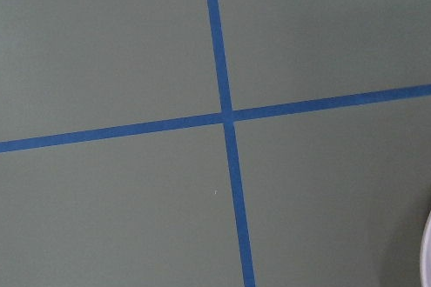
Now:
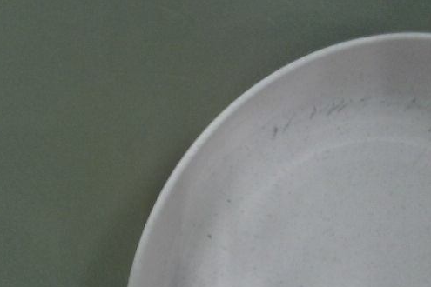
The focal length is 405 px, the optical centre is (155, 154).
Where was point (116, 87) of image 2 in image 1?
[382, 169]
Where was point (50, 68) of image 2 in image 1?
[349, 165]
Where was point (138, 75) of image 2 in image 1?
[392, 161]
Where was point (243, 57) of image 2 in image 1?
out of view
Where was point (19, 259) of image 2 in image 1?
[349, 255]
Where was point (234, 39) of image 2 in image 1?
out of view
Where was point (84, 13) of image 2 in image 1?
[361, 137]
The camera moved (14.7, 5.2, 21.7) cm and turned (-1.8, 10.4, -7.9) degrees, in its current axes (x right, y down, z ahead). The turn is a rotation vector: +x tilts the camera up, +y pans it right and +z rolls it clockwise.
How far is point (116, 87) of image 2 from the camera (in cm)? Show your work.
Same point in image 1: (382, 169)
Lens distortion: small
Corrected for the turn = (382, 169) rotated by (1.8, -10.4, 7.9) degrees = (290, 179)
Disparity in x = 290 - 116 = 174 px
Pixels from centre = 290 - 155 = 135 px
Depth = (focal length * move right - pixels from centre * move ahead) / disparity = (405 * 14.7 - 135 * 21.7) / 174 = (5953.5 - 2929.5) / 174 = 3024 / 174 = 17.4 cm
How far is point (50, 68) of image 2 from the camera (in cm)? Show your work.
Same point in image 1: (349, 165)
Lens distortion: small
Corrected for the turn = (349, 165) rotated by (1.8, -10.4, 7.9) degrees = (263, 172)
Disparity in x = 263 - 50 = 213 px
Pixels from centre = 263 - 155 = 108 px
Depth = (focal length * move right - pixels from centre * move ahead) / disparity = (405 * 14.7 - 108 * 21.7) / 213 = (5953.5 - 2343.6) / 213 = 3609.9 / 213 = 16.9 cm
